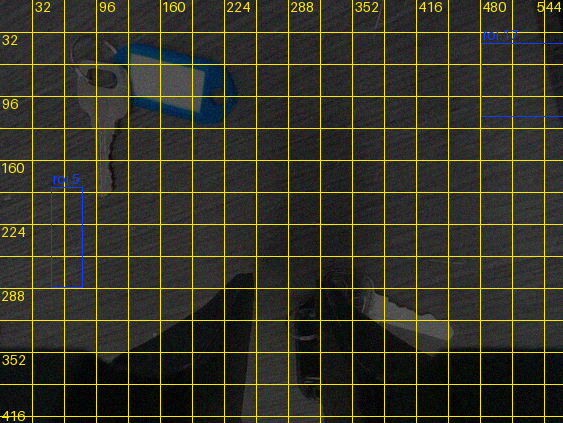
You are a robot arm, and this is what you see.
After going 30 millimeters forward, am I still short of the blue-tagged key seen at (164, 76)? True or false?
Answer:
True
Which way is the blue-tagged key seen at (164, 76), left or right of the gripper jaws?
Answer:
Hmm, left.
